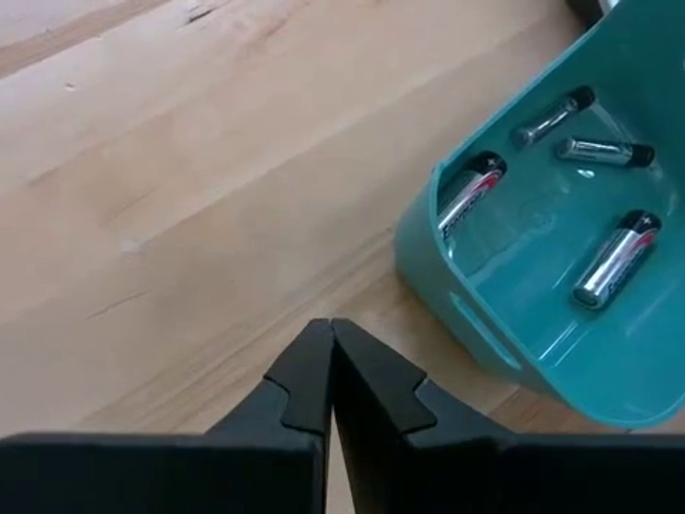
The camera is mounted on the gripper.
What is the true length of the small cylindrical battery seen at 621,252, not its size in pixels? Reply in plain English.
It's about 5.3 centimeters long.

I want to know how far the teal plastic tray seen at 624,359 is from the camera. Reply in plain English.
Around 17.4 centimeters.

